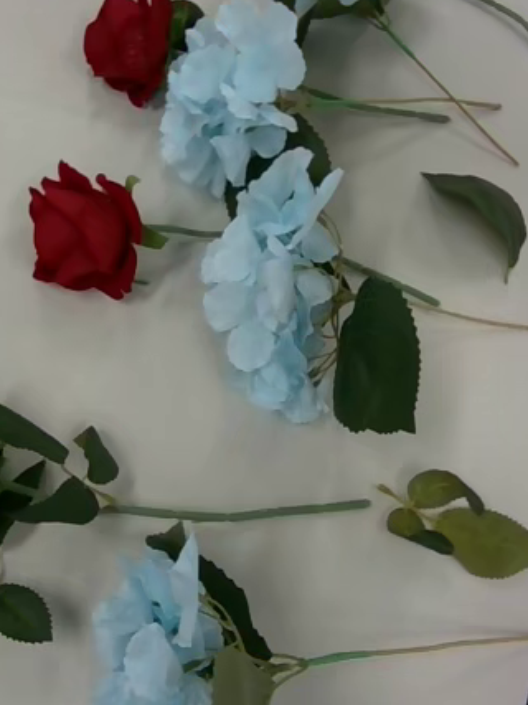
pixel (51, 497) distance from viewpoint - 35.2 cm
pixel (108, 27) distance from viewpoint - 49.1 cm
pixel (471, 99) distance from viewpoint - 59.1 cm
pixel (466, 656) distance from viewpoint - 40.6 cm
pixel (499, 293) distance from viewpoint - 51.5 cm
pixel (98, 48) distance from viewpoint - 49.6 cm
